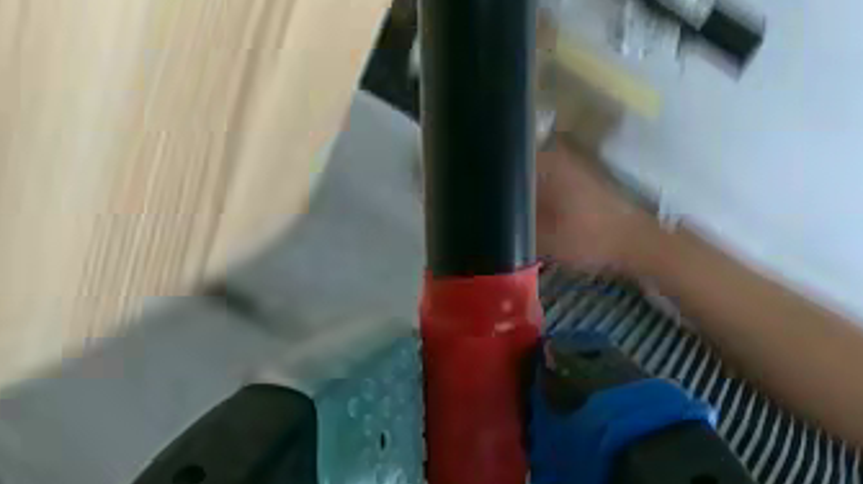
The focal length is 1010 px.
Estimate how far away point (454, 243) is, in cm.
11.3
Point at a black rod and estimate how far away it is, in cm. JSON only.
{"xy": [477, 27], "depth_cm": 10.3}
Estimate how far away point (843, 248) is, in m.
2.237
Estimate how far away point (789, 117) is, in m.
1.961
